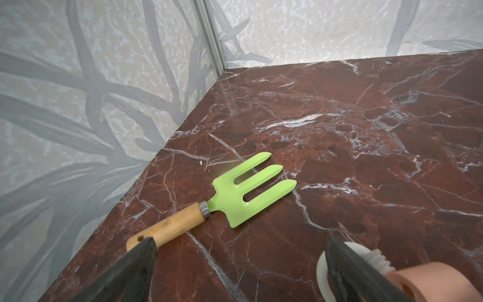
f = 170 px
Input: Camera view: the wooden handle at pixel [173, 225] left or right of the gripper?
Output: Left, judging by the image.
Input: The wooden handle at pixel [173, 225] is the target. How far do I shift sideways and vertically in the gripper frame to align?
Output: The gripper should go 7.1 centimeters to the left and 6.0 centimeters down.
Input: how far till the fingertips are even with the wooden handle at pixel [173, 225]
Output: Around 6.5 centimeters to go.
